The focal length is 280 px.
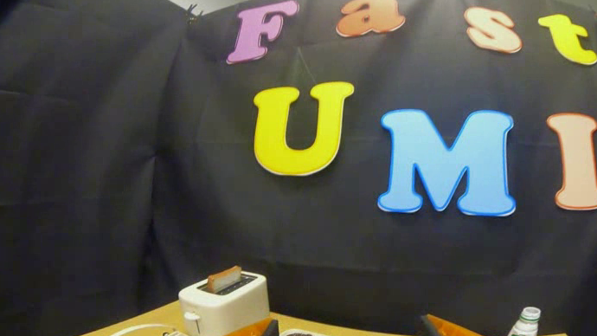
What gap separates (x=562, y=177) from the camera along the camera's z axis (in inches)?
19.27

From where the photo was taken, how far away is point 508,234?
0.540 meters

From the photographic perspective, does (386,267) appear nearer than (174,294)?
Yes

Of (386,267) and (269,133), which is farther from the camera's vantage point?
(269,133)

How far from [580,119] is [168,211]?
1364 millimetres

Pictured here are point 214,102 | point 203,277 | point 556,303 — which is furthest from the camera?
point 214,102

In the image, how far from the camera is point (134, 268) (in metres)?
0.863

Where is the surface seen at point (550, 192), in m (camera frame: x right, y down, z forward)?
(0.622, 0.043, 0.502)

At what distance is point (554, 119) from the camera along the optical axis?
519 mm

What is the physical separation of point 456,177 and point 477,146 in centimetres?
11.1

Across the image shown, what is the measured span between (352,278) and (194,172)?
2.091ft

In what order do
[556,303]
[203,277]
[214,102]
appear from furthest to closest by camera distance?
[214,102]
[203,277]
[556,303]

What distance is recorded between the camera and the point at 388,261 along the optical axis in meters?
0.658

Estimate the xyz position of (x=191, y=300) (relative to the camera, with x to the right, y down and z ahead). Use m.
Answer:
(-0.219, 0.276, 0.462)

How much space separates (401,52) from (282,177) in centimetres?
54.9

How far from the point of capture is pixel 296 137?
0.822 meters

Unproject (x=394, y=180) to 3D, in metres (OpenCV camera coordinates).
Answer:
(0.241, 0.033, 0.690)

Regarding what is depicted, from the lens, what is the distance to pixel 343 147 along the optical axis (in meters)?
0.762

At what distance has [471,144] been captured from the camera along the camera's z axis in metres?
0.621

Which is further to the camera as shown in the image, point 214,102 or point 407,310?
point 214,102

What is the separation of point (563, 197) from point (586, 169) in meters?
0.124

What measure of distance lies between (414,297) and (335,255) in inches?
9.81

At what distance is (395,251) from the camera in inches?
25.83
